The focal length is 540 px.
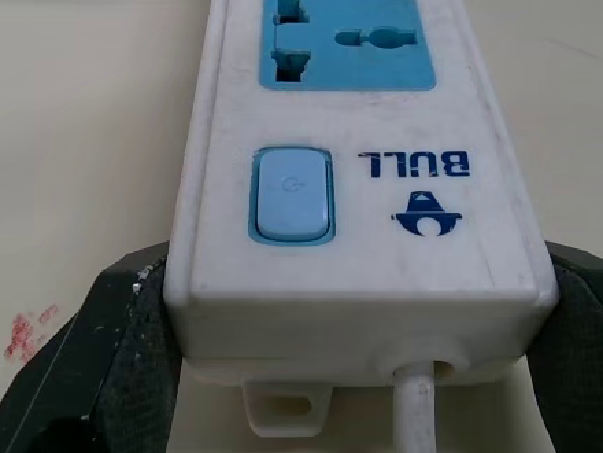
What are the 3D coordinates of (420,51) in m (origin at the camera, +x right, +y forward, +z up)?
(0.024, 0.108, 0.035)

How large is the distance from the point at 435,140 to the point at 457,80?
0.018 metres

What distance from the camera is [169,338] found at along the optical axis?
0.082 metres

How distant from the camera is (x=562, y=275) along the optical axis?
79mm

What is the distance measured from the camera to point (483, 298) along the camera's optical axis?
0.250 ft

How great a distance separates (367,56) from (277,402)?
6.8cm

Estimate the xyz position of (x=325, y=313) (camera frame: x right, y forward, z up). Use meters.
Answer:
(0.003, 0.078, -0.012)

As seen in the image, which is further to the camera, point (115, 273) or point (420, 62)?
point (420, 62)

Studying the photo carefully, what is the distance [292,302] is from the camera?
7.6cm

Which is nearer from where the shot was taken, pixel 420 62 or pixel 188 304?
pixel 188 304

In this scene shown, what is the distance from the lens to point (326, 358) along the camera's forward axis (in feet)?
0.283

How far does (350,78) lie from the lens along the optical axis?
0.338 ft

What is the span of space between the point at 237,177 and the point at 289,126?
0.048 ft

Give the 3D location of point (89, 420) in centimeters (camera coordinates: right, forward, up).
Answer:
(-2.3, 5.8, -2.1)

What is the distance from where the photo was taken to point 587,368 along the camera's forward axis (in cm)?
7.3

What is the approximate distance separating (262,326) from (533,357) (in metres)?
0.045

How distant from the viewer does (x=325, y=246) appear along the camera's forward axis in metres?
0.080

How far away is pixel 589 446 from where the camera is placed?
0.072 m

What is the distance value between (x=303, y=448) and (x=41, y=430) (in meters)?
0.054
